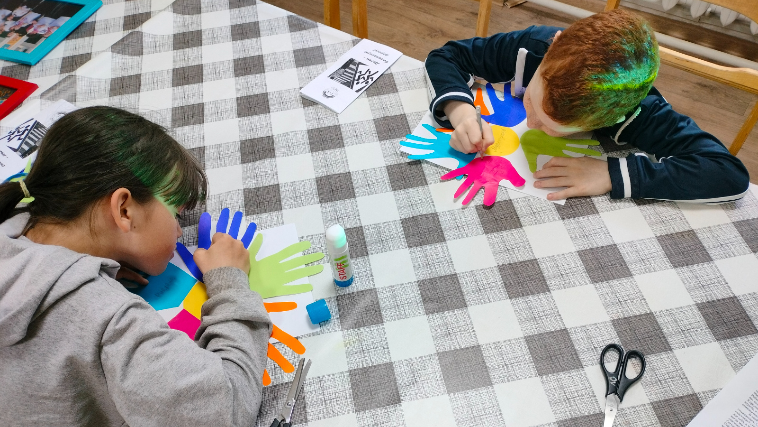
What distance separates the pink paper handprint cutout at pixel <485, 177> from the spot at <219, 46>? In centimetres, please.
63.0 cm
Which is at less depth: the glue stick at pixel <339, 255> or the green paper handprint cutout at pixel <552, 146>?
The glue stick
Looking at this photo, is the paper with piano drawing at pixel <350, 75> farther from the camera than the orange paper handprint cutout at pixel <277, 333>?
Yes
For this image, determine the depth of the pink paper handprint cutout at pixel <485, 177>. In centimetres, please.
104.1 cm
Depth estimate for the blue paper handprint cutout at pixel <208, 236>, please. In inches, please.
39.2 in
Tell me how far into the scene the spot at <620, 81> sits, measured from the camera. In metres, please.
0.933 m
